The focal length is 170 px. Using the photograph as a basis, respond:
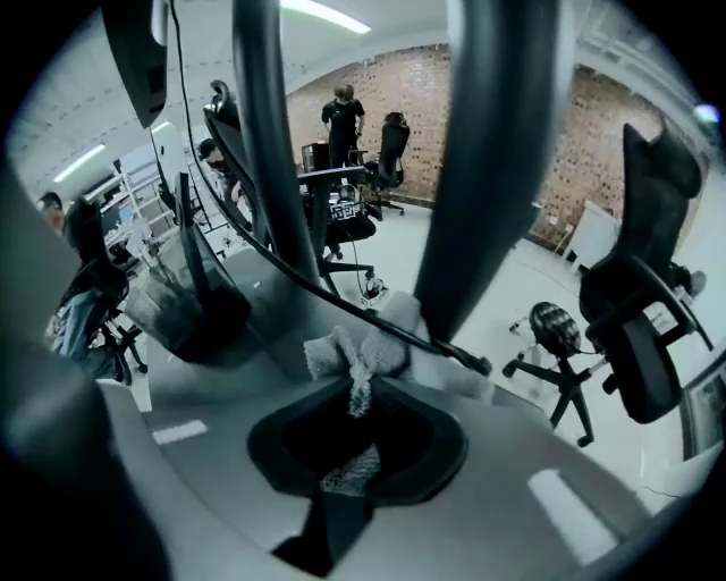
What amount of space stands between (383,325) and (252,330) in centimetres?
13.1

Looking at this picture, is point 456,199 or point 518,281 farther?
point 518,281

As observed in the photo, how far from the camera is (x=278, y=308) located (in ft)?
0.553

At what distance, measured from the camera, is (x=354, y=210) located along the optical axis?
2.246 feet

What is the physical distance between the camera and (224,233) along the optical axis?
2.108 metres

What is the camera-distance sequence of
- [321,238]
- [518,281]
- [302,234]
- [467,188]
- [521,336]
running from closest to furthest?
[467,188] → [302,234] → [321,238] → [521,336] → [518,281]

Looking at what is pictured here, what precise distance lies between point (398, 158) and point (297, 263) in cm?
206.9

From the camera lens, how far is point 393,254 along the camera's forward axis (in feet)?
4.836

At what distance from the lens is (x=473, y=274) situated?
3.06 inches

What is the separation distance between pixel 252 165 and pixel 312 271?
0.522 ft

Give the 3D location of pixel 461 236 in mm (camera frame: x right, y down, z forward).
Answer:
(45, -25, 71)

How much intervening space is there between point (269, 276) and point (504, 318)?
1.236 meters

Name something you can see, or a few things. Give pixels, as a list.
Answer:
- cloth [360,350]
- black cable [321,291]

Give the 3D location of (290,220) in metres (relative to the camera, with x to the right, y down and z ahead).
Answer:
(-0.087, -0.084, 0.186)

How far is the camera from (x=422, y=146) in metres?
1.941

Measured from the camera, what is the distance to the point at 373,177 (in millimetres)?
1764

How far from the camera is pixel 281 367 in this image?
0.124 m

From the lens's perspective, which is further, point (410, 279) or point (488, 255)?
point (410, 279)
